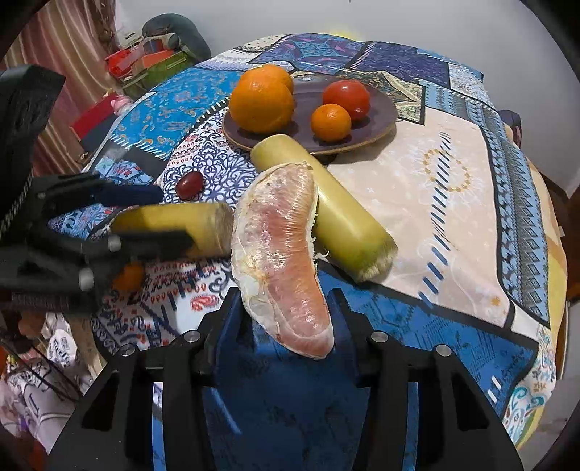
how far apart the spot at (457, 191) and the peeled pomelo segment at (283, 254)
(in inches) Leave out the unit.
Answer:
6.7
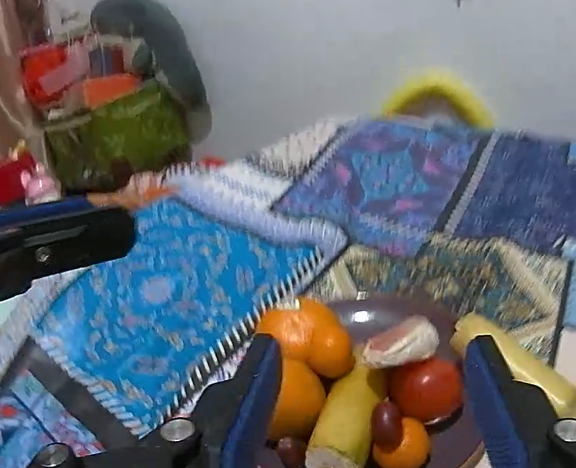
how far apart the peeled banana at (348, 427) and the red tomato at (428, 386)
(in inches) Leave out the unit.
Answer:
2.3
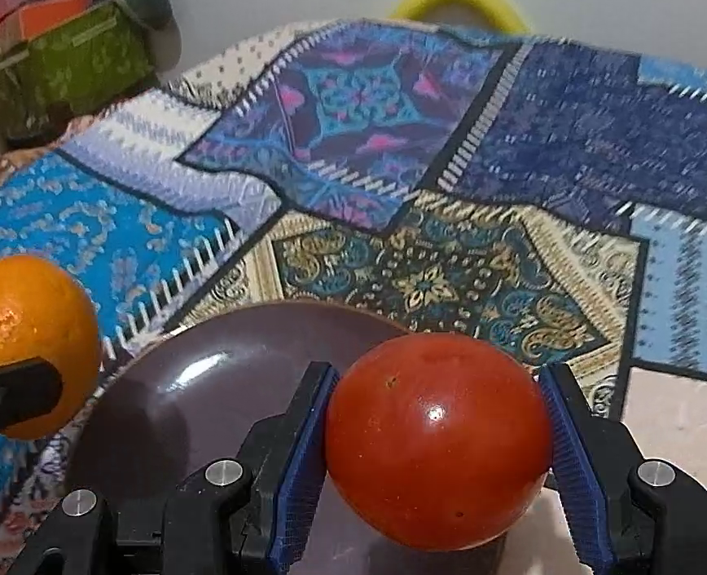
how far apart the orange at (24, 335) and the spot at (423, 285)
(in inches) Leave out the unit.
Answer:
8.3
